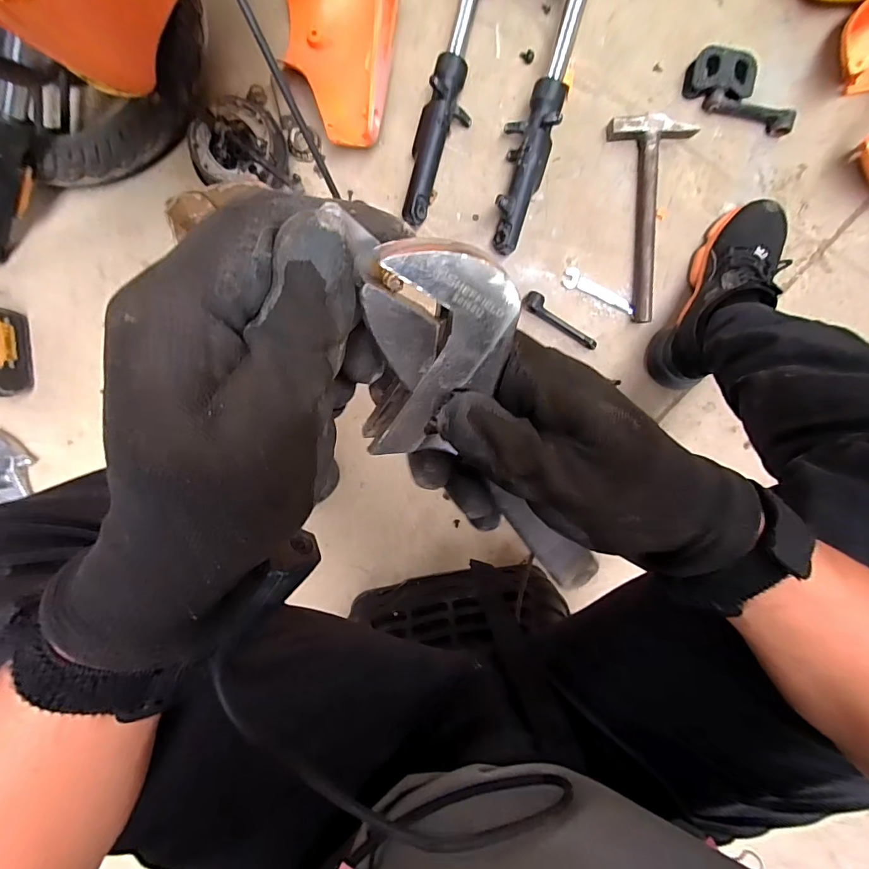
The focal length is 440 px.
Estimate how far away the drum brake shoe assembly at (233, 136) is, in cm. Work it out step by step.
Edges: (187, 141), (285, 141)
Real span across the view ≈ 13.2 cm
Span in the image = 285 − 187 = 98 px
Depth = focal length × real span / span in the image = 440 × 13.2 / 98 = 59.3 cm
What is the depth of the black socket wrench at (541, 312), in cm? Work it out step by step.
Edges: (524, 296), (596, 346)
Real span across the view ≈ 12.8 cm
Span in the image = √((596 − 524)² + (346 − 296)²) = 88 px
Depth = focal length × real span / span in the image = 440 × 12.8 / 88 = 64.0 cm
